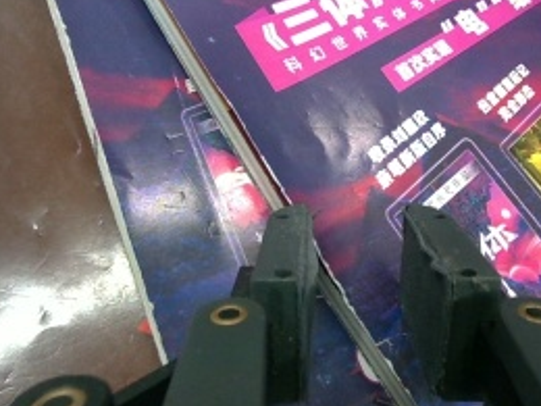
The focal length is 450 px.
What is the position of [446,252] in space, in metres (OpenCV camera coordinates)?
(0.030, 0.009, 0.075)

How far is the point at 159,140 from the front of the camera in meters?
0.107

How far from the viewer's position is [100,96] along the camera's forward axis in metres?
0.101

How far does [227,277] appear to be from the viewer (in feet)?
0.297

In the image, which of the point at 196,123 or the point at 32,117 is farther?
the point at 32,117

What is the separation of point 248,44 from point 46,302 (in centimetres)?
7.6

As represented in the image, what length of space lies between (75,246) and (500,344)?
0.095 metres

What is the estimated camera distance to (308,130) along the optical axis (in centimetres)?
10.3

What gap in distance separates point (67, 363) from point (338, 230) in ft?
0.213

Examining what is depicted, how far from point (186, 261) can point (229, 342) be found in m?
0.036

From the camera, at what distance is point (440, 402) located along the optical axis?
3.25 inches

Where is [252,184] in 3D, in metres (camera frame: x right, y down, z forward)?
(-0.004, -0.004, 0.099)

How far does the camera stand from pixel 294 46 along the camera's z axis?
11.9 centimetres

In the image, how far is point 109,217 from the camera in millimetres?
118

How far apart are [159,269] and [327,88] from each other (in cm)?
6.0

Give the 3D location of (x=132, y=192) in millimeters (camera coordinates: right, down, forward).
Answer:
(-32, -2, 110)

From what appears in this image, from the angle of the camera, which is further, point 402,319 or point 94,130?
point 94,130

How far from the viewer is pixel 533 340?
57 millimetres

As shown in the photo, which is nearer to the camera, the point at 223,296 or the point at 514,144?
the point at 223,296

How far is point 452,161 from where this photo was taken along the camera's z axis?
0.111 meters
